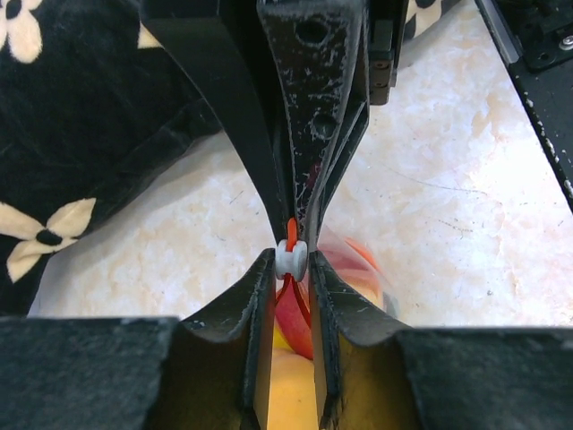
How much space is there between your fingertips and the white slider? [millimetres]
20 mm
